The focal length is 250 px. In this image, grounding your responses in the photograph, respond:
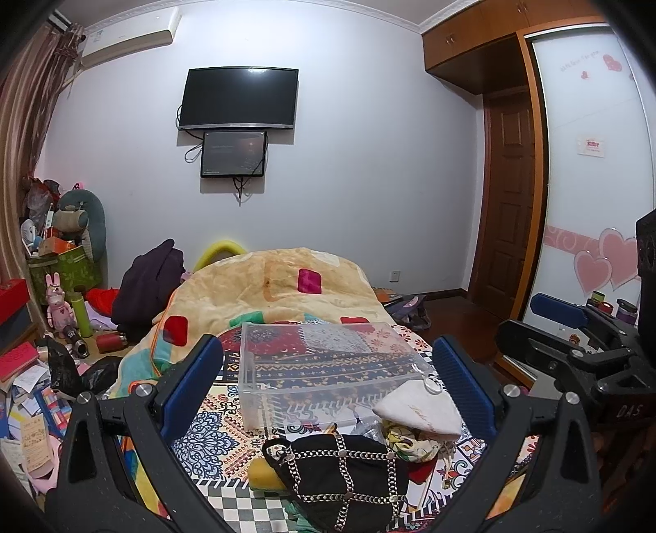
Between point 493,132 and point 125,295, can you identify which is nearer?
point 125,295

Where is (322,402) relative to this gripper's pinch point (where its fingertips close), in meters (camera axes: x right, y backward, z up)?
(-0.007, -0.141, -0.131)

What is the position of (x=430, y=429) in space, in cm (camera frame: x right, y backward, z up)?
(11.1, -21.7, -18.1)

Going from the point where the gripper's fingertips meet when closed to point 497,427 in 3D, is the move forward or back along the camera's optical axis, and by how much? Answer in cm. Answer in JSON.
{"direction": "back", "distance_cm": 7.7}

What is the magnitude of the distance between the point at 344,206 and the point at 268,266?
1017mm

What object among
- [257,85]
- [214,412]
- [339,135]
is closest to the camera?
[214,412]

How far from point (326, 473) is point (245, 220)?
156.0cm

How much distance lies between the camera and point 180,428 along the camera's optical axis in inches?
2.38

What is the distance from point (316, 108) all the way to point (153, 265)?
54.22 inches

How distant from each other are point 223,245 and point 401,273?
139.2cm

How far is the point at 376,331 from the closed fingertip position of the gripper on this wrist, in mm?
354

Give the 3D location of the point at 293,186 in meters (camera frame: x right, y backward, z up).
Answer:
(-0.231, -1.580, 0.508)

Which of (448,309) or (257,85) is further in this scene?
(448,309)

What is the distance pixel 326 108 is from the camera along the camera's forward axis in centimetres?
147.8

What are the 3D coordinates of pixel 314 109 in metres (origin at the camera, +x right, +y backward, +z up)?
(-0.095, -1.460, 1.042)

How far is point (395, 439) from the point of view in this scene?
0.221 metres

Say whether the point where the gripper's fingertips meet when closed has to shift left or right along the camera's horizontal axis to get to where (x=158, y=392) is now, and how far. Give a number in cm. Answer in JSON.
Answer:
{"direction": "left", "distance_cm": 5.6}

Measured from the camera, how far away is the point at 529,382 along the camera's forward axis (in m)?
0.933

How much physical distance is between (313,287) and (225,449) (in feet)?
2.158

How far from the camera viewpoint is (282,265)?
2.835 feet

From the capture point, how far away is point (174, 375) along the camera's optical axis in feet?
0.234

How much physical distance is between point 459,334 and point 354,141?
62.89 inches

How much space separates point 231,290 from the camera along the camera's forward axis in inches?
30.58

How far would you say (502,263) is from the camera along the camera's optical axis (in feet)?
5.907

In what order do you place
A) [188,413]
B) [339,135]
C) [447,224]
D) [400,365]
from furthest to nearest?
[447,224]
[339,135]
[400,365]
[188,413]

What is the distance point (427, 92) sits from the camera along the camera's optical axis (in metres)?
1.642
